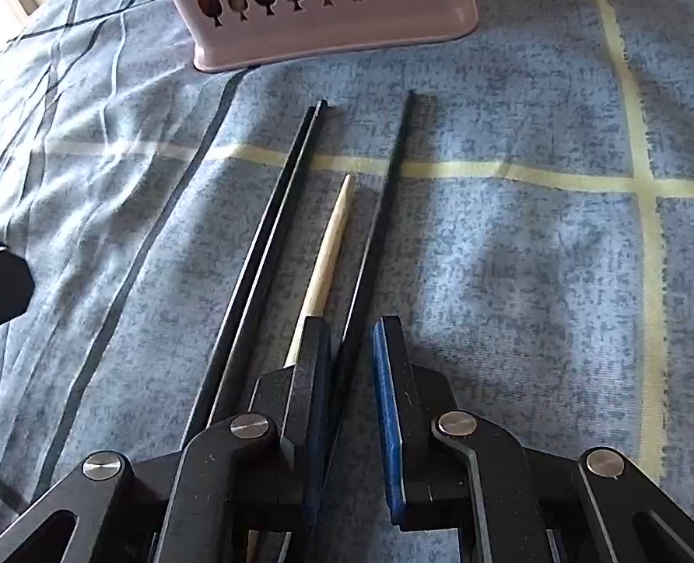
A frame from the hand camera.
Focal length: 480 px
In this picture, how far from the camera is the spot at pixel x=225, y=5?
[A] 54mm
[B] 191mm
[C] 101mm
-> B
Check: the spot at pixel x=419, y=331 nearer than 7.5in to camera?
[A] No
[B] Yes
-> B
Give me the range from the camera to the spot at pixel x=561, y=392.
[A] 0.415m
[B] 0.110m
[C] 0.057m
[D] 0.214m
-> B
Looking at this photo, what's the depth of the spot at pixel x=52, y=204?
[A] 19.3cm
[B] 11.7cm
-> A
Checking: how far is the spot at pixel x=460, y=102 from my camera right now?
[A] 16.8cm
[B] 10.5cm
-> A
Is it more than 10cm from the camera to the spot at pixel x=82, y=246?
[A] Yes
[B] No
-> A
